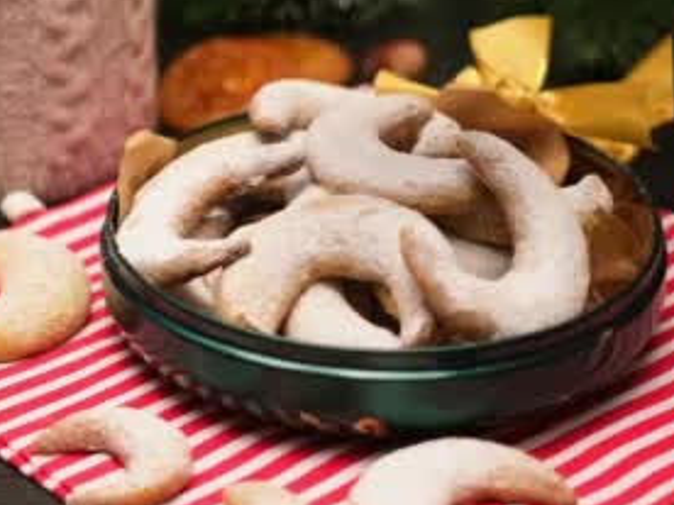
I'd like to know the width of the crescent cookie seen at (x=326, y=259).
Answer:
7.1 centimetres
Which object lies further away from the lens, the dark green bowl seen at (x=394, y=372) or the gold ribbon bow?
Answer:
the gold ribbon bow
